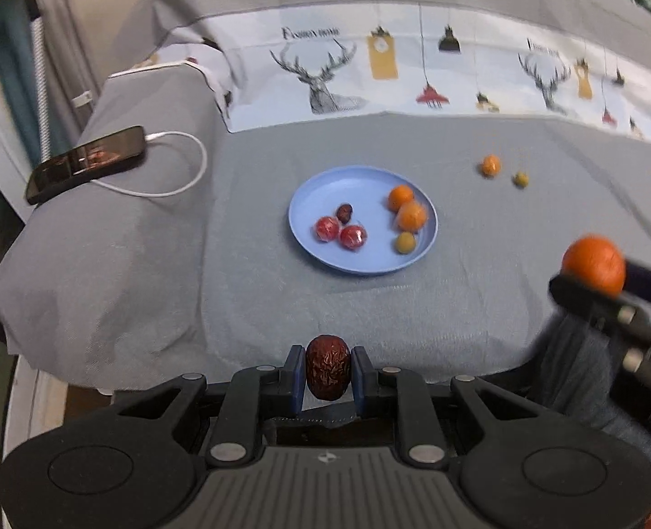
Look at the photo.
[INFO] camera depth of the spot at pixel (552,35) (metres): 0.593
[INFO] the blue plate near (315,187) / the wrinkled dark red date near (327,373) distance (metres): 0.394
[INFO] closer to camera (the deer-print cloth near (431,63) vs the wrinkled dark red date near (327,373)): wrinkled dark red date
